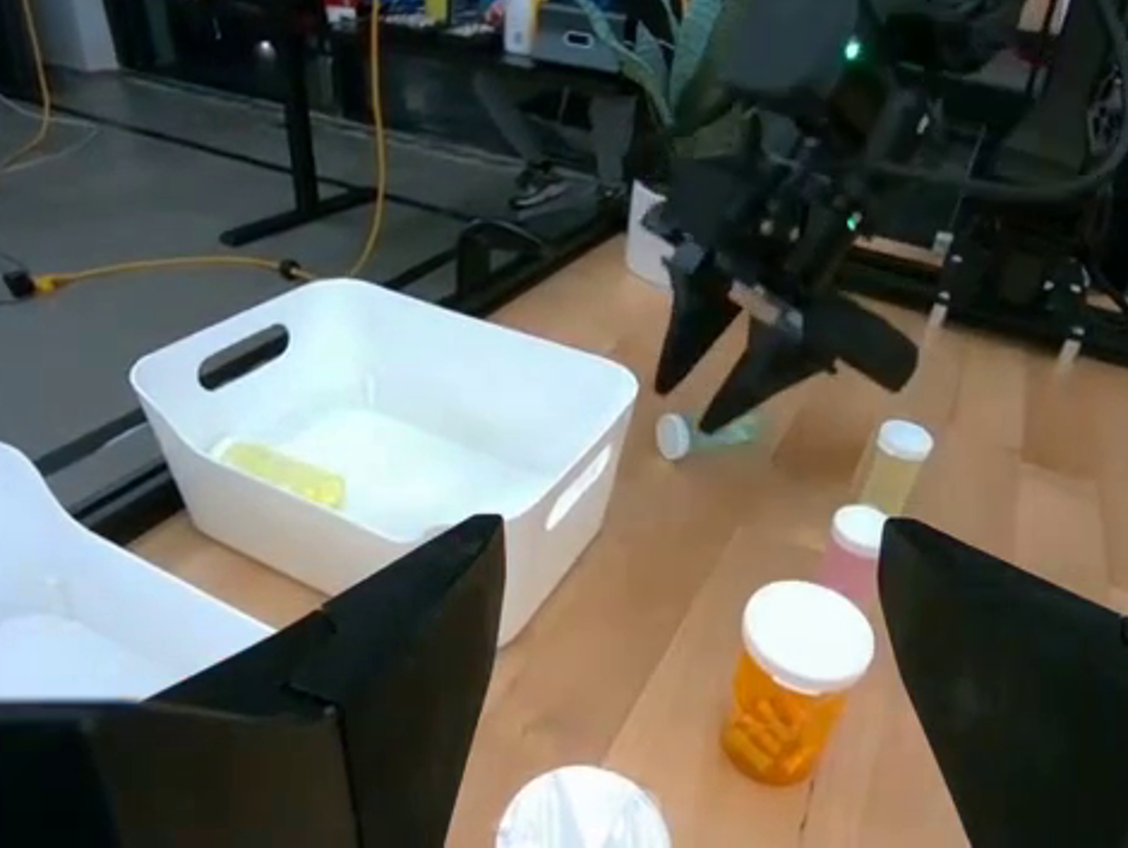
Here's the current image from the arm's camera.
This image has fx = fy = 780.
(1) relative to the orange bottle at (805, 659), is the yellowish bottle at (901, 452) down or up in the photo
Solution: Up
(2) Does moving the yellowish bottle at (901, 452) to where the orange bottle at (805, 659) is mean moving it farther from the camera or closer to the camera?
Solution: Closer
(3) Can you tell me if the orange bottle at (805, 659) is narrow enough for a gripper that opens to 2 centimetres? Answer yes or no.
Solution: No
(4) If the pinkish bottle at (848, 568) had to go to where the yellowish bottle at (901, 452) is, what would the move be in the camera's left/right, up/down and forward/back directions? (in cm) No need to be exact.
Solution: Right: 4 centimetres, up: 5 centimetres, forward: 6 centimetres
